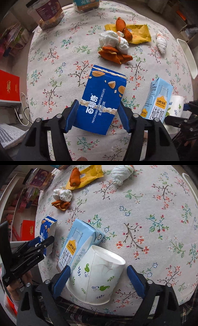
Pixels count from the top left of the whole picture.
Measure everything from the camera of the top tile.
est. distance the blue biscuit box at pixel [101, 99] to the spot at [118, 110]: 32 mm
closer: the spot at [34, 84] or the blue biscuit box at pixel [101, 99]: The blue biscuit box at pixel [101, 99]
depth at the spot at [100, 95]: 102 mm
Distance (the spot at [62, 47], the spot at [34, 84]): 128 mm
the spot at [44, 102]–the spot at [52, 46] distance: 154 mm
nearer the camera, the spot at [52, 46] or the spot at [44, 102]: The spot at [44, 102]
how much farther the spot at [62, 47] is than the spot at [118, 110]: 67 mm
